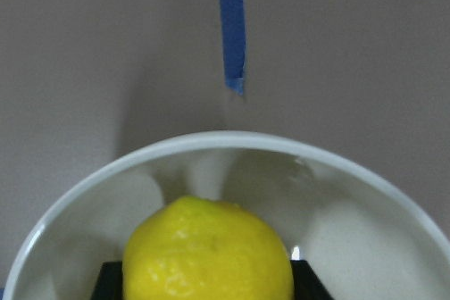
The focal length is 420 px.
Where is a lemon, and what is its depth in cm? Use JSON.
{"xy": [208, 274], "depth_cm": 12.5}
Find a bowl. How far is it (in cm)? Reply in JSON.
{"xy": [380, 256], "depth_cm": 15.6}
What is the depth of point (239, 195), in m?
0.192
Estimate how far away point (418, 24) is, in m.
0.169
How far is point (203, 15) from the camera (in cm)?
17.6
